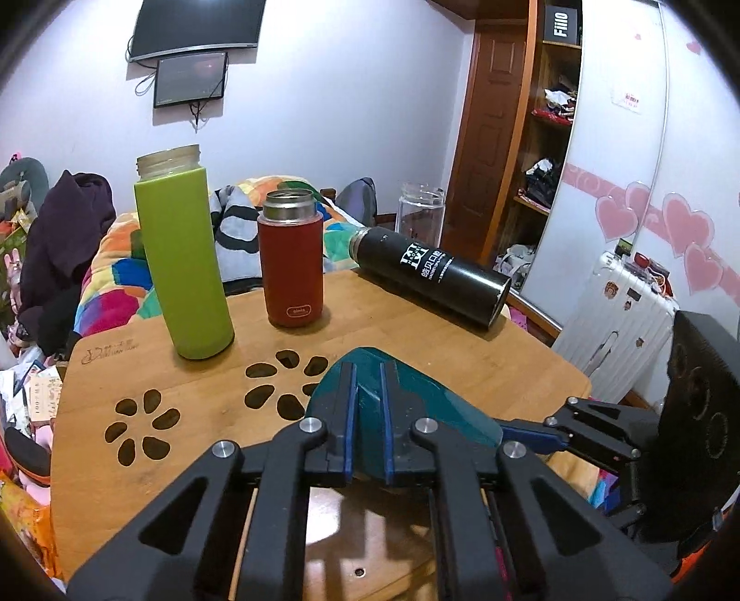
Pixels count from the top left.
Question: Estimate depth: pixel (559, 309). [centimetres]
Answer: 126

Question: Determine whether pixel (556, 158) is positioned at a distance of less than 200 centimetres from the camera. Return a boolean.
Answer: true

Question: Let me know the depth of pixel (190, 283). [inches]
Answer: 8

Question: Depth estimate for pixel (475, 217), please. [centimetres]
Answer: 227

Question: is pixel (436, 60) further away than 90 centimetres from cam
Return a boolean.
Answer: true

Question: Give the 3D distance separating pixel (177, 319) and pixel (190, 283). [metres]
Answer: 0.04

